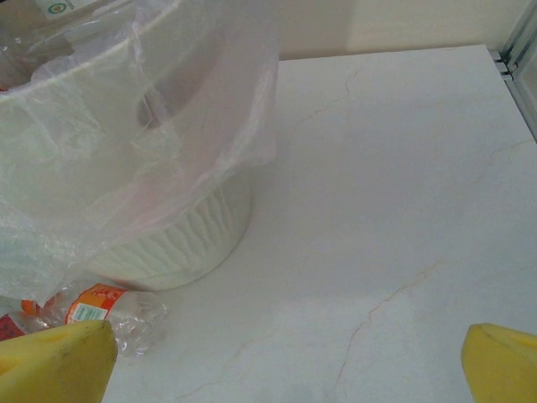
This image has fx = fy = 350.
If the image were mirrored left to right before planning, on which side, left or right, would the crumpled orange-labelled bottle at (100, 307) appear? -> Right.
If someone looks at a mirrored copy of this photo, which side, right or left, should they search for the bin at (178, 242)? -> Right.
